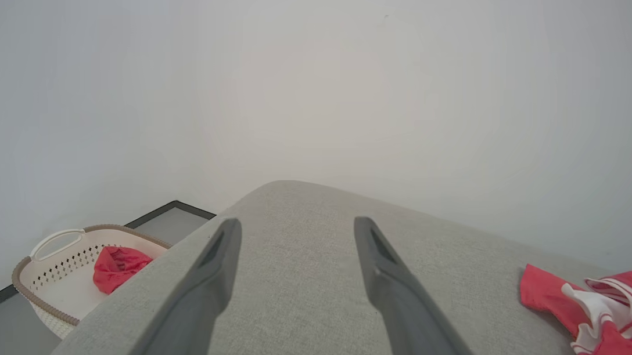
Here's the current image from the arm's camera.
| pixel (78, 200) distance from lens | 69 cm |
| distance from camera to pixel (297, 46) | 68 cm |
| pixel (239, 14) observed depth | 68 cm |
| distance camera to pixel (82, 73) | 63 cm |
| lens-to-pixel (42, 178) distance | 60 cm |
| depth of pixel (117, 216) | 81 cm |
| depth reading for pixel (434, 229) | 40 cm |
